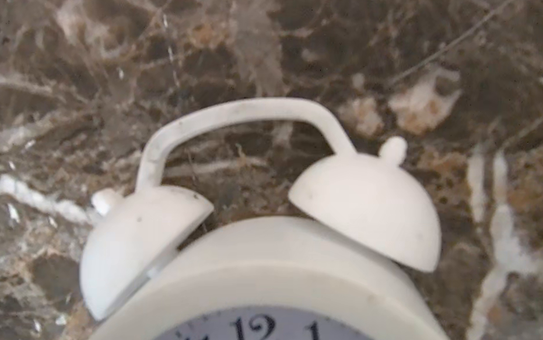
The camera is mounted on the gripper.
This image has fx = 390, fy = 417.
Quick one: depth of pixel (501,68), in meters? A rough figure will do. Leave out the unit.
0.09
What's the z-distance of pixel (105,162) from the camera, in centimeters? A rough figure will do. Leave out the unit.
11
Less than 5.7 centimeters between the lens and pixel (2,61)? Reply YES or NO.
NO
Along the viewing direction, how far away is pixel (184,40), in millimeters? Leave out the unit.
105
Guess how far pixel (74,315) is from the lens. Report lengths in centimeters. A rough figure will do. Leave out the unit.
11
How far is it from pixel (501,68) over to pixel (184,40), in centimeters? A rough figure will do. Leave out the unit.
8
